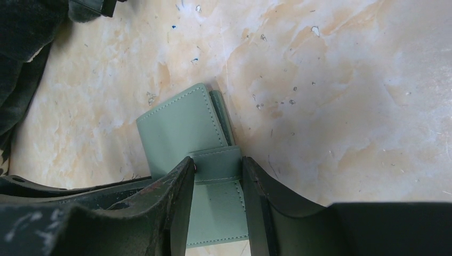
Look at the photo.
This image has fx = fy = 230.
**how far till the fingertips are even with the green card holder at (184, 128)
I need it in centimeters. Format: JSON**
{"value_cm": 2.4}

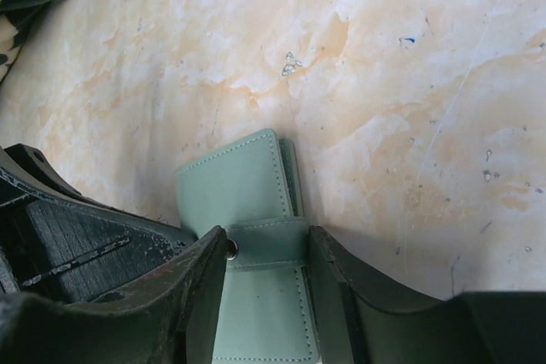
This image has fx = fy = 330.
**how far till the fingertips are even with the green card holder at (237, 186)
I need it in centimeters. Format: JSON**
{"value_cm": 2.3}

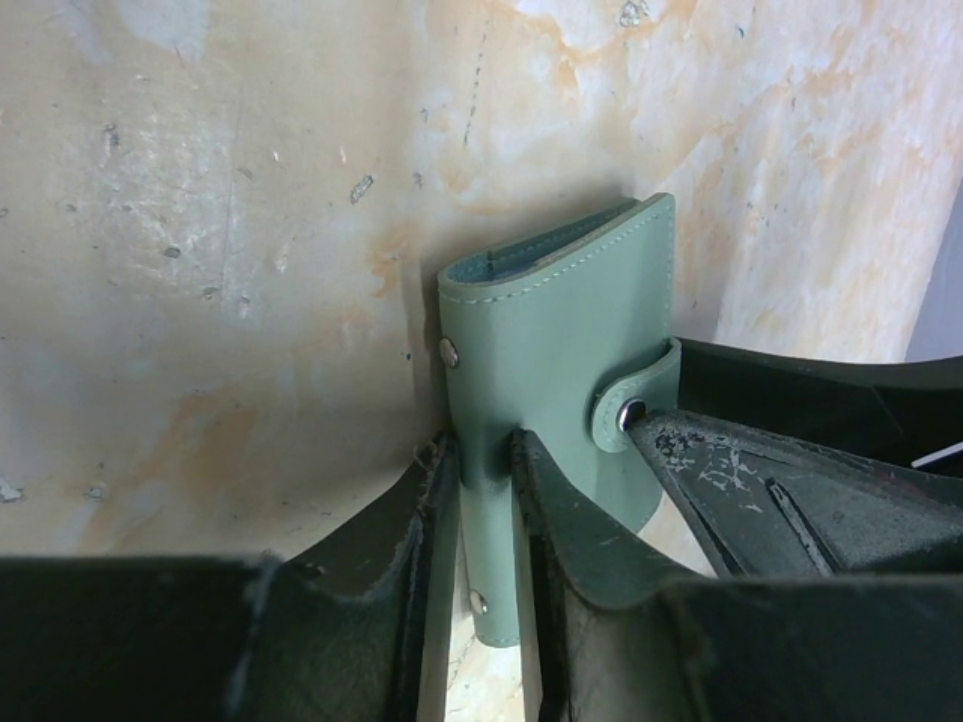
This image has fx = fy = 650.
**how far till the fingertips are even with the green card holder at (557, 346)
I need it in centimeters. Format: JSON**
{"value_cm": 1.5}

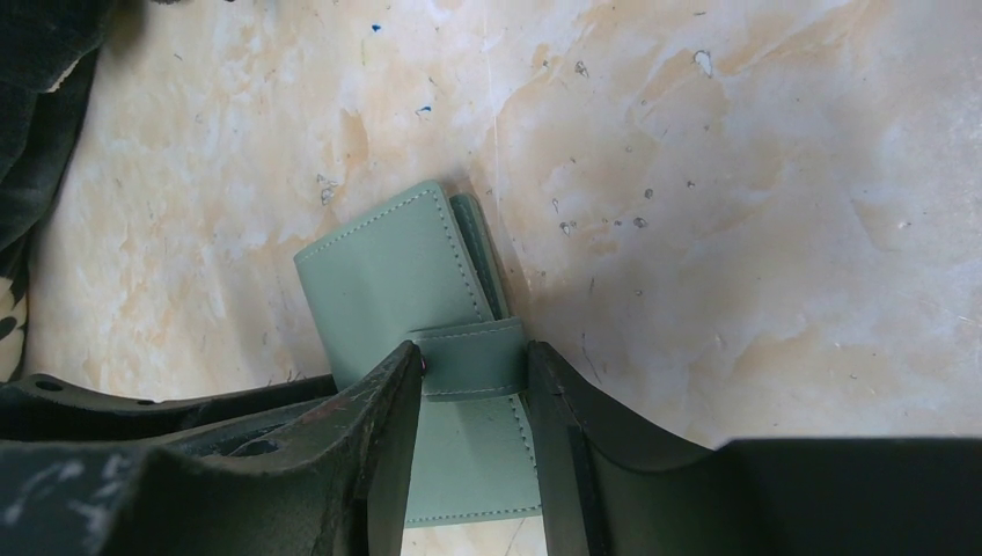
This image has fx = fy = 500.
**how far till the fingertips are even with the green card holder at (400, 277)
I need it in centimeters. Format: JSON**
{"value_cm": 2.5}

